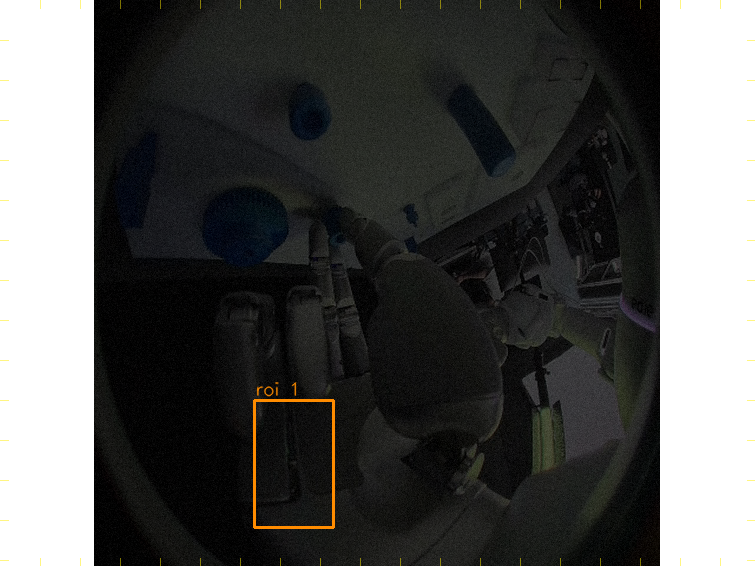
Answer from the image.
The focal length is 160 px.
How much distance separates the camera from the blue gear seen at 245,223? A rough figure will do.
about 8 cm
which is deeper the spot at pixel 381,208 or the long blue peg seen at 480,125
the spot at pixel 381,208
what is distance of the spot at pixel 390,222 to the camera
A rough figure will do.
about 19 cm
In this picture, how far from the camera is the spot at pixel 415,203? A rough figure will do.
about 17 cm
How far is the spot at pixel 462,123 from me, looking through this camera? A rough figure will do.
about 5 cm
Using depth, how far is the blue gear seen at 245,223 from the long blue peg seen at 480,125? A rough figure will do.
about 13 cm
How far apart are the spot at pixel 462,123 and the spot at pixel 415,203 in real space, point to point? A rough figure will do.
about 12 cm
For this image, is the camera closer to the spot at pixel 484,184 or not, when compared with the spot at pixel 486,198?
yes
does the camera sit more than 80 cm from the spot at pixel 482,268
yes
